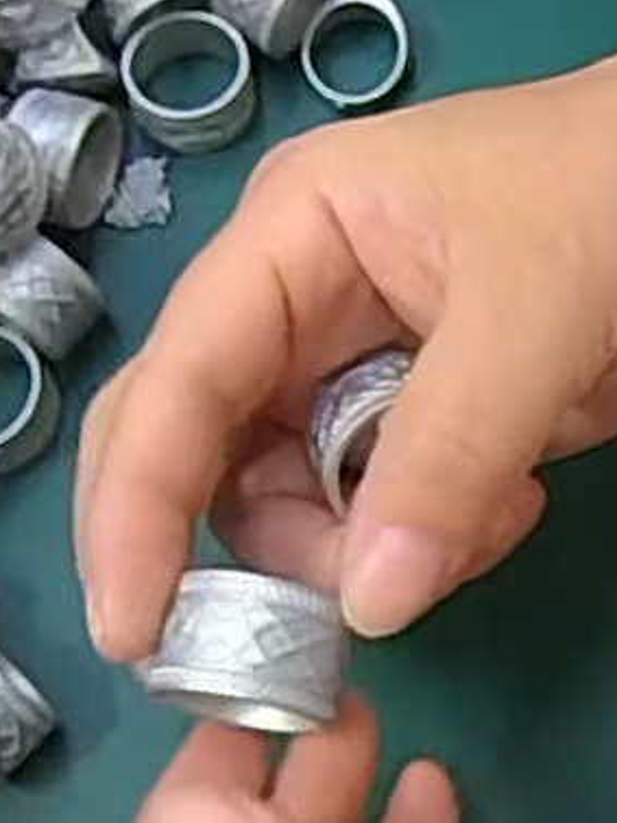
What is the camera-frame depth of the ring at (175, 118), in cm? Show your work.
Edge pixels: (187, 10), (187, 154)
Real span across the view ≈ 3.2 cm
Span in pixels = 154 − 10 = 144 px
Focal length ≈ 1600 px
Distance = focal length × real span ÷ span in pixels = 1600 × 3.2 ÷ 144 = 35.6 cm
